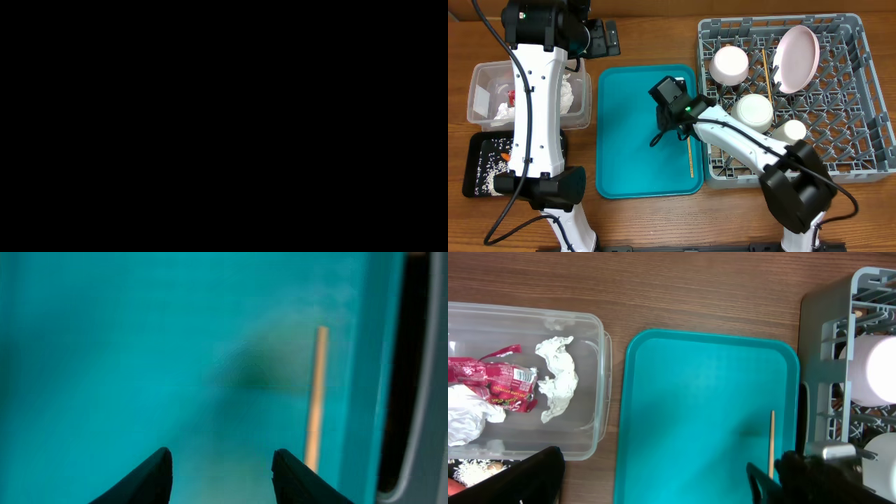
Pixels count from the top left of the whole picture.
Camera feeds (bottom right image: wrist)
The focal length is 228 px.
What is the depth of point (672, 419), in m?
0.39
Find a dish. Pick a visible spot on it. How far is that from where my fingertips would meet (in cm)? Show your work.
Where the fingertips would meet: pixel (670, 459), depth ≈ 9.5 cm
Dish: pixel (876, 372), depth ≈ 32.6 cm
Forward = object depth - fingertip depth = 32.6 - 9.5 = 23.1 cm
Right of the fingertips ≈ 29.5 cm
Down from the fingertips ≈ -4.4 cm
Total distance = √(forward² + right² + down²) = √(23.1² + 29.5² + (-4.4)²) = 37.7 cm
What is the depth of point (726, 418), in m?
0.40
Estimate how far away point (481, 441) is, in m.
0.36
